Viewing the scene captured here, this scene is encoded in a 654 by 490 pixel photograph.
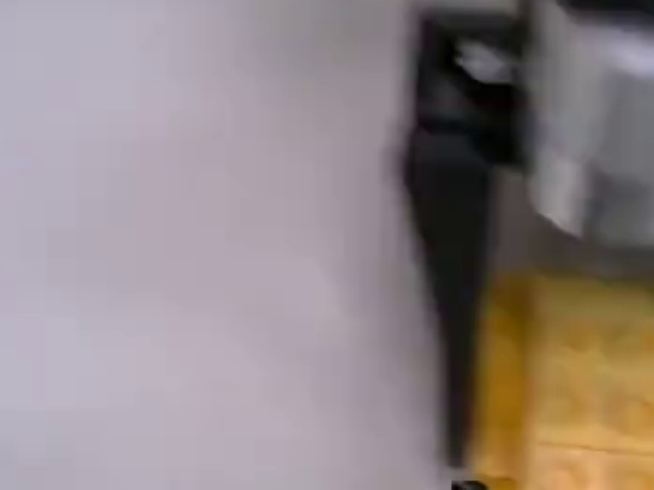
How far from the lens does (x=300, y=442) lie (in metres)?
0.192

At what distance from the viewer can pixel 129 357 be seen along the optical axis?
0.207m

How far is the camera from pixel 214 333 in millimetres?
207

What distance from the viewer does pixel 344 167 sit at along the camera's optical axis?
22.4 centimetres

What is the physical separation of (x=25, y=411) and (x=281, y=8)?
0.147m

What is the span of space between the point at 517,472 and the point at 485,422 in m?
0.014

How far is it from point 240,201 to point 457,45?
9.6 cm

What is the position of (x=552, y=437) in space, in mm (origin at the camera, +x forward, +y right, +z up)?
(151, 49, -42)

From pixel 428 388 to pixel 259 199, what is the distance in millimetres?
76

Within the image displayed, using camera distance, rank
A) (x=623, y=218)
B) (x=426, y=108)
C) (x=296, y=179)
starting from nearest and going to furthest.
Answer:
1. (x=623, y=218)
2. (x=426, y=108)
3. (x=296, y=179)

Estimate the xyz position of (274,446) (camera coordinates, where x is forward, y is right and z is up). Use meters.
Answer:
(0.192, -0.013, -0.053)

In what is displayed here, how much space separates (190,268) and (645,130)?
0.468 feet

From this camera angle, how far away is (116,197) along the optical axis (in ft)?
0.749

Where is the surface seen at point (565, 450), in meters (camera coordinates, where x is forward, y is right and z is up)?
(0.150, 0.051, -0.044)

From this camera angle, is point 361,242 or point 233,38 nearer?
point 361,242

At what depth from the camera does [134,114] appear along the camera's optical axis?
0.240m

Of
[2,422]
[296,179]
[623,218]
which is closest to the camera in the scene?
[623,218]

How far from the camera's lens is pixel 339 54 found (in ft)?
0.792

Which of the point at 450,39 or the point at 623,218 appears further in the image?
the point at 450,39

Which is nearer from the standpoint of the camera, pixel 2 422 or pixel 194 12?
pixel 2 422

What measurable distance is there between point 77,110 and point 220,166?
5.1cm

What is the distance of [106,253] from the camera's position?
22.1 centimetres

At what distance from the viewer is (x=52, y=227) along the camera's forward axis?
0.227m
